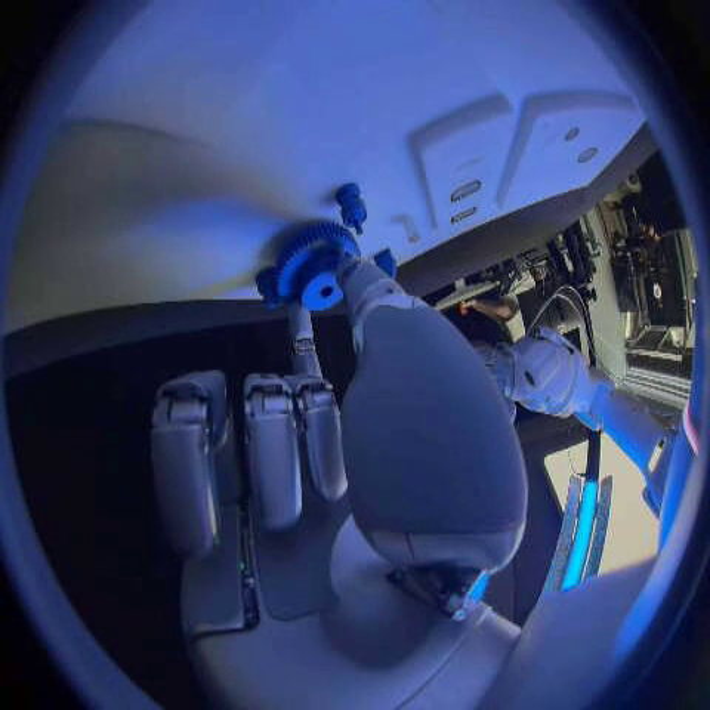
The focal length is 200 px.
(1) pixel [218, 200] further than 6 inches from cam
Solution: No
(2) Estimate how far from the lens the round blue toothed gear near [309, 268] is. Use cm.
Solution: 11.6 centimeters
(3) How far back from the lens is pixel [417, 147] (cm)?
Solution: 6.9 centimeters
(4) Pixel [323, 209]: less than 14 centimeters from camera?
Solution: Yes
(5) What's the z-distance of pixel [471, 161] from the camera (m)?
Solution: 0.076 meters
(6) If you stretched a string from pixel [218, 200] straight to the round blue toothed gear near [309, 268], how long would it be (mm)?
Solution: 62 millimeters
